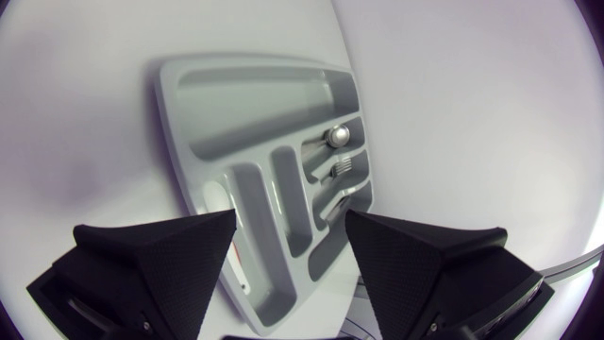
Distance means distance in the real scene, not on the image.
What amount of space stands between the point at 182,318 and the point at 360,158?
41.0cm

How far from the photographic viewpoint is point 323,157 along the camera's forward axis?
349mm

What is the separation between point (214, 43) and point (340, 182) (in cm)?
31.0

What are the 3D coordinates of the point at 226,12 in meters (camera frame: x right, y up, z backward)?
(-0.080, 0.175, -0.204)

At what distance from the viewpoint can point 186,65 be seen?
13.3cm

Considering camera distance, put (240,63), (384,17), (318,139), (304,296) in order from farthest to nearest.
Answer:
(384,17) → (318,139) → (304,296) → (240,63)

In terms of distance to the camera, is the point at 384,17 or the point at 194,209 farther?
the point at 384,17

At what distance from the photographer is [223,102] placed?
0.661ft

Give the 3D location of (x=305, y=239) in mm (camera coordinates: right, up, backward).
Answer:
(14, -95, -243)

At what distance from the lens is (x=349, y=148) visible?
381 millimetres

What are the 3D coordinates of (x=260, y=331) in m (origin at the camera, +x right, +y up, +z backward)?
(-0.034, -0.183, -0.173)

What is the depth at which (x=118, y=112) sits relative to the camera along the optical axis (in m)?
0.116

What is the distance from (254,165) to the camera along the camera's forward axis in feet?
0.599

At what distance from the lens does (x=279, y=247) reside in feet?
0.672

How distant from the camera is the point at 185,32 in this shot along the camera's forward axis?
0.162 metres

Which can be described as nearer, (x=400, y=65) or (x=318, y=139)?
(x=318, y=139)

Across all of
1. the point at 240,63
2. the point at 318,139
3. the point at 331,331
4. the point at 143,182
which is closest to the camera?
the point at 143,182

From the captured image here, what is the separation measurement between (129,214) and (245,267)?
0.134 m

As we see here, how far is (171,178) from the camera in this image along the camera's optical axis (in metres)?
0.153

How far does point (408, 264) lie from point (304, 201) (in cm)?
18.3

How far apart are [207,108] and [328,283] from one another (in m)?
0.384

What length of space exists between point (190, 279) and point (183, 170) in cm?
8.7
